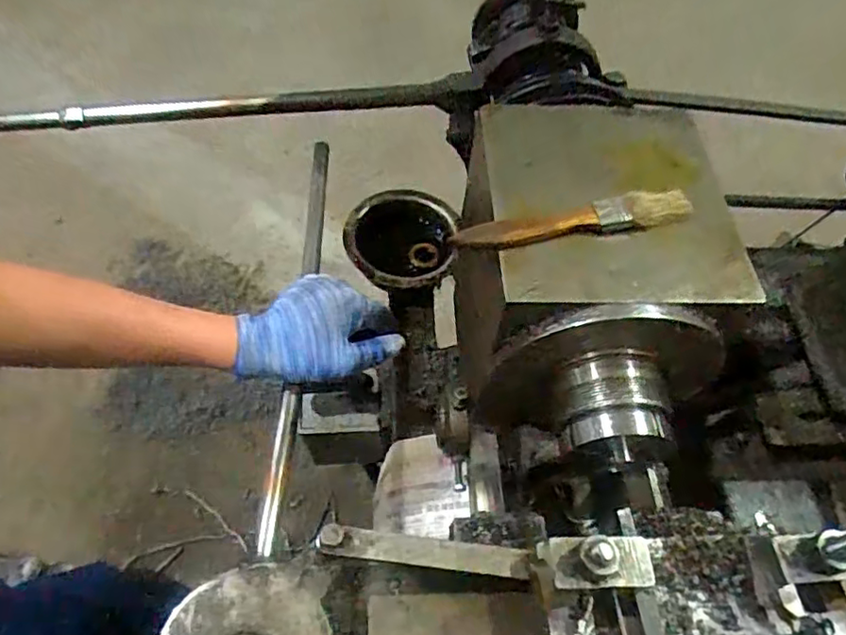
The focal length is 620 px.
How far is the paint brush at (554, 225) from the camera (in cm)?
37.9
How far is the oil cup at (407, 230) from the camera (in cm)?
69.3
